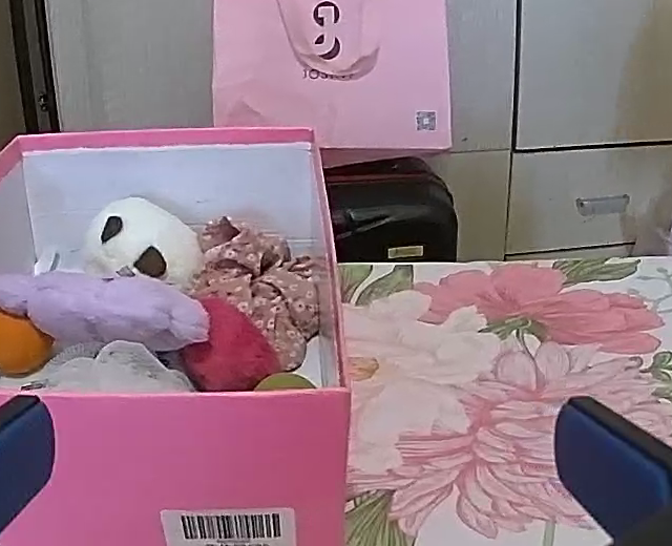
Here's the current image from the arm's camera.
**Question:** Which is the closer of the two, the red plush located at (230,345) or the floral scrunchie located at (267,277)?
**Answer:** The red plush.

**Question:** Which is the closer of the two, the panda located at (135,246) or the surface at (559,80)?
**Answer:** The panda located at (135,246).

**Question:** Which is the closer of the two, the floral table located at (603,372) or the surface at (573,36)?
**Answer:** The floral table located at (603,372).

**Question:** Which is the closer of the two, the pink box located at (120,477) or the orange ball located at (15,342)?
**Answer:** The pink box.

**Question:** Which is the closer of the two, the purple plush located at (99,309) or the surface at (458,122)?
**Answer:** The purple plush located at (99,309).

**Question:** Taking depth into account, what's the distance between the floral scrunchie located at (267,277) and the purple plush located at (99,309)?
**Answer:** ~131 mm.

